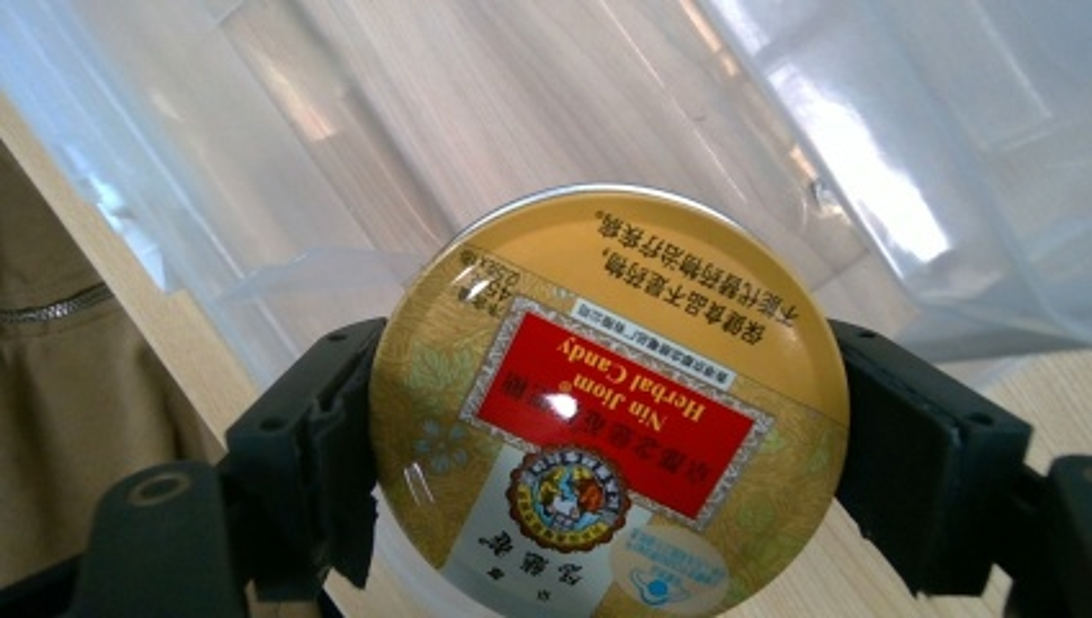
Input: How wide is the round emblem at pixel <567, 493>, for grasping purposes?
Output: 0.015 metres.
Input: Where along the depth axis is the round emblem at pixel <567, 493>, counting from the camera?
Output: 0.074 metres.
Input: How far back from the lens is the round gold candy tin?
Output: 0.071 metres.
